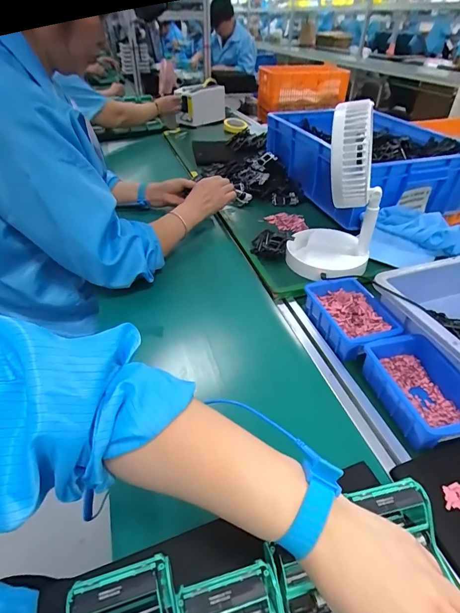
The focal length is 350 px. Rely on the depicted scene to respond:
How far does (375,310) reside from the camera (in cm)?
55.6

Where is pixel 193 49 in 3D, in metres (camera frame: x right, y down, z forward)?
(-0.178, -1.250, 1.710)

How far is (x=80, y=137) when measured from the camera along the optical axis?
1.898 ft

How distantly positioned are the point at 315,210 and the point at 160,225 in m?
0.409

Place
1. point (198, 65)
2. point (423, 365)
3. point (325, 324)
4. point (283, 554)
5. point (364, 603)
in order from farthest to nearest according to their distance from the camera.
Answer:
point (198, 65)
point (325, 324)
point (423, 365)
point (283, 554)
point (364, 603)

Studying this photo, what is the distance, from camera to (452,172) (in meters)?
0.716

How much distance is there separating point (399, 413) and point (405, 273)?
0.756ft

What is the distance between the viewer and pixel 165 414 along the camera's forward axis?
0.269 m

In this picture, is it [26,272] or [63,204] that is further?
[26,272]

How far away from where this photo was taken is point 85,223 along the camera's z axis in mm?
567

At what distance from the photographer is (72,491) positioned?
27.4 cm

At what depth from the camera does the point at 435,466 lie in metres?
0.393

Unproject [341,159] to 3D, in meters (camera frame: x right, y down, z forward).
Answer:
(0.157, -0.207, 0.494)

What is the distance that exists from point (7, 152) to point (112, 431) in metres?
0.451

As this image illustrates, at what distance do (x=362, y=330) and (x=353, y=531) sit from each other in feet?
1.069

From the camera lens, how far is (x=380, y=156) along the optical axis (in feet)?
2.617

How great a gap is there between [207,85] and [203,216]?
0.735 meters

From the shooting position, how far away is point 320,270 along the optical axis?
63.0cm

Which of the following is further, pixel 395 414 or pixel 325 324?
pixel 325 324

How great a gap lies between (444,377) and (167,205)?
0.693m

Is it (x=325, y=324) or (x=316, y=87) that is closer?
(x=325, y=324)

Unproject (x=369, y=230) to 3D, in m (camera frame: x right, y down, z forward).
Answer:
(0.248, -0.135, 0.623)

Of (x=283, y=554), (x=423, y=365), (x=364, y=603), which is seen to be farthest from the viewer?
(x=423, y=365)
